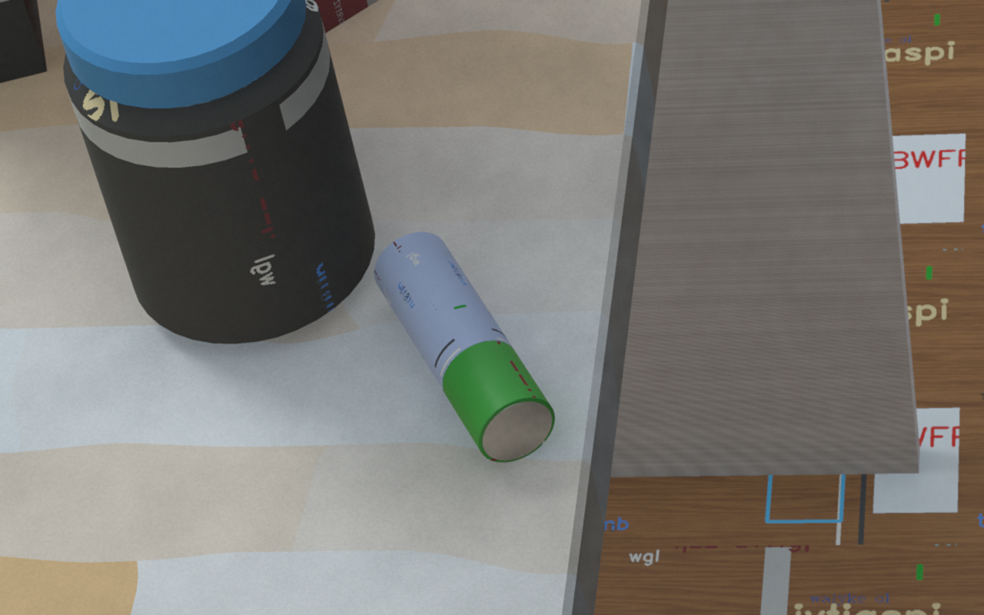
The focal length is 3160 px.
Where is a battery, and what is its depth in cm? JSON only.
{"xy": [463, 347], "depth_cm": 79.5}
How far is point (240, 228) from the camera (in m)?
0.801
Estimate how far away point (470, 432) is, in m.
0.788
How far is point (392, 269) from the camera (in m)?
0.822
